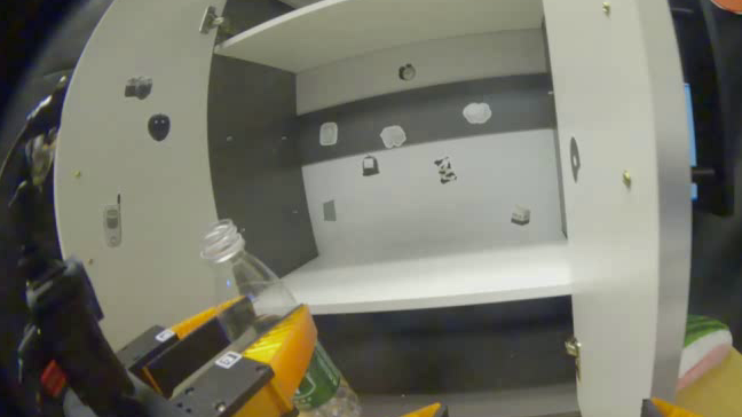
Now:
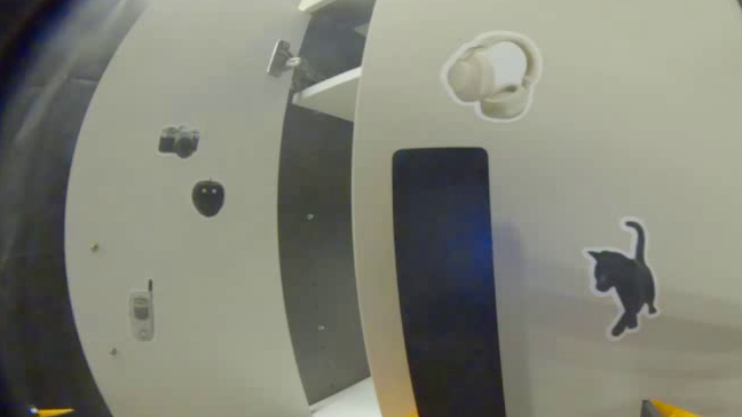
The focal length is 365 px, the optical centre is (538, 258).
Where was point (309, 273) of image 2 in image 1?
[231, 183]
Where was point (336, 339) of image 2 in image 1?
[253, 239]
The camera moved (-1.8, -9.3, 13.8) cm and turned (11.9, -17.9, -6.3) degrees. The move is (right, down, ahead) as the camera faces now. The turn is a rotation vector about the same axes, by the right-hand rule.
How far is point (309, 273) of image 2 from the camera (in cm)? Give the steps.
Same point in image 1: (231, 183)
Lens distortion: too large to triangulate
Estimated depth: about 38.9 cm
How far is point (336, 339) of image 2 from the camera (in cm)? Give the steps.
Same point in image 1: (253, 239)
Lens distortion: too large to triangulate
Estimated depth: about 42.7 cm
